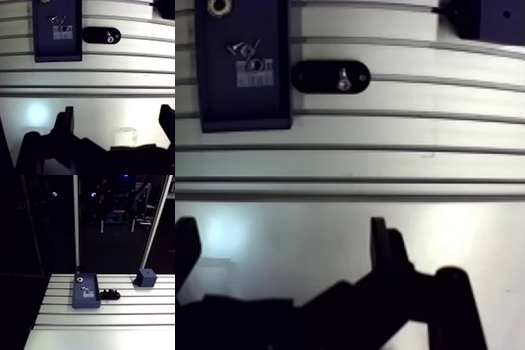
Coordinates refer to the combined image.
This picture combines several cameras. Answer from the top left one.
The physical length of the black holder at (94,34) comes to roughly 10 cm.
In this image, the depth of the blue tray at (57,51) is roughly 47 cm.
